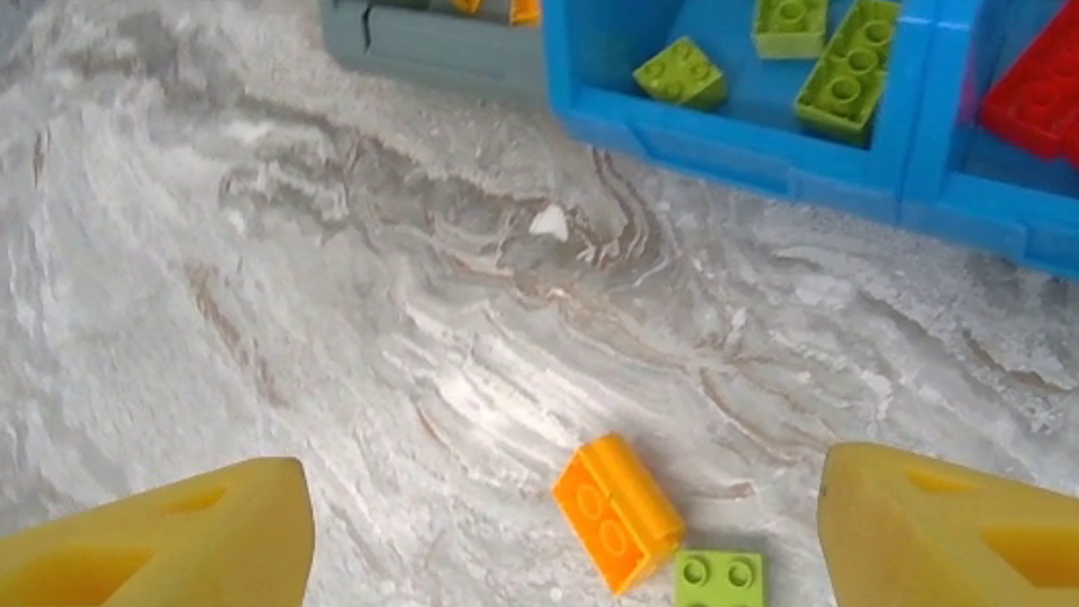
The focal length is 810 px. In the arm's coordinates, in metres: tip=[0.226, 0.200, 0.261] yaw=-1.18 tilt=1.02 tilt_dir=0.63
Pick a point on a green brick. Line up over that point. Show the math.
Green brick: at (719, 603)
Spot straight below the gripper: (806, 597)
Error right in the image ≈ -0.028 m
Error up in the image ≈ -0.002 m
Image right, in the arm's axes = (cos(yaw), sin(yaw)) = (cos(-1.18), sin(-1.18)) = (0.381, -0.925)
Image up, in the arm's axes = (-sin(yaw), cos(yaw)) = (0.925, 0.381)
Move = error right × image right + error up × image up = -0.028 × (0.381, -0.925) + (-0.002) × (0.925, 0.381) = (-0.013, 0.025) m
Goal = tip + move = (0.226, 0.200) + (-0.013, 0.025) = (0.213, 0.225) m
Length of the move = √((-0.013)² + 0.025²) = 0.028 m
Lined up to begin with (within 0.02 m)? 0.028 ≥ 0.02, so no
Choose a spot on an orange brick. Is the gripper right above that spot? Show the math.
Orange brick: at (618, 515)
Spot straight below the gripper: (806, 597)
Error right in the image ≈ -0.060 m
Error up in the image ≈ 0.029 m
Image right, in the arm's axes = (cos(yaw), sin(yaw)) = (cos(-1.18), sin(-1.18)) = (0.381, -0.925)
Image up, in the arm's axes = (-sin(yaw), cos(yaw)) = (0.925, 0.381)
Move = error right × image right + error up × image up = -0.060 × (0.381, -0.925) + 0.029 × (0.925, 0.381) = (0.004, 0.067) m
Goal = tip + move = (0.226, 0.200) + (0.004, 0.067) = (0.230, 0.267) m
Length of the move = √(0.004² + 0.067²) = 0.067 m
Lined up (within 0.02 m)? 0.067 ≥ 0.02, so no
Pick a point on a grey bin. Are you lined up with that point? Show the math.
Grey bin: at (406, 38)
Spot straight below the gripper: (806, 597)
Error right in the image ≈ -0.150 m
Error up in the image ≈ 0.262 m
Image right, in the arm's axes = (cos(yaw), sin(yaw)) = (cos(-1.18), sin(-1.18)) = (0.381, -0.925)
Image up, in the arm's axes = (-sin(yaw), cos(yaw)) = (0.925, 0.381)
Move = error right × image right + error up × image up = -0.150 × (0.381, -0.925) + 0.262 × (0.925, 0.381) = (0.185, 0.239) m
Goal = tip + move = (0.226, 0.200) + (0.185, 0.239) = (0.411, 0.439) m
Length of the move = √(0.185² + 0.239²) = 0.302 m
Lined up (within 0.02 m)? 0.302 ≥ 0.02, so no
